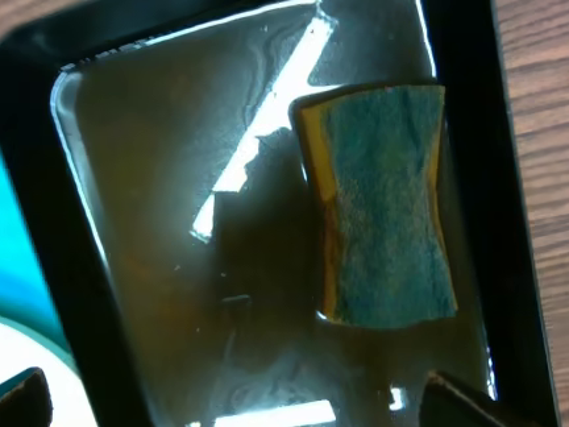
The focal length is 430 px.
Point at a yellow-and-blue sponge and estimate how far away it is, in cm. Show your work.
Pixel: (382, 204)
Endpoints: (367, 86), (381, 328)
Apparent size = √((381 − 367)² + (328 − 86)²) = 242 px
Physical size ≈ 9.5 cm
Distance = focal length × physical size ÷ apparent size = 430 × 9.5 ÷ 242 = 16.9 cm
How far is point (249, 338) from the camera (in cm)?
21.4
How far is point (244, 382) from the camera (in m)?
0.219
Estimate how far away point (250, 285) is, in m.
0.209
